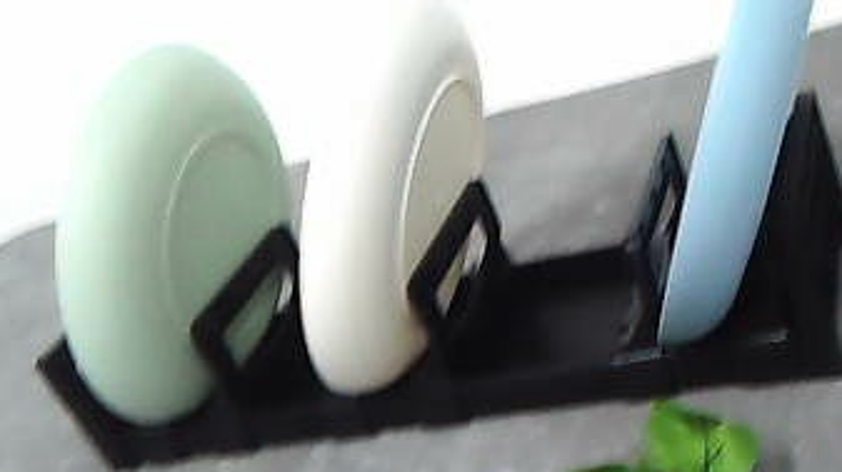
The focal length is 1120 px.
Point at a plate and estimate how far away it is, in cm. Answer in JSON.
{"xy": [178, 176], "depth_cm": 55.2}
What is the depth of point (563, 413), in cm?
51.7
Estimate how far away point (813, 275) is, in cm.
45.4
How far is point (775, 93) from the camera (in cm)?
38.8
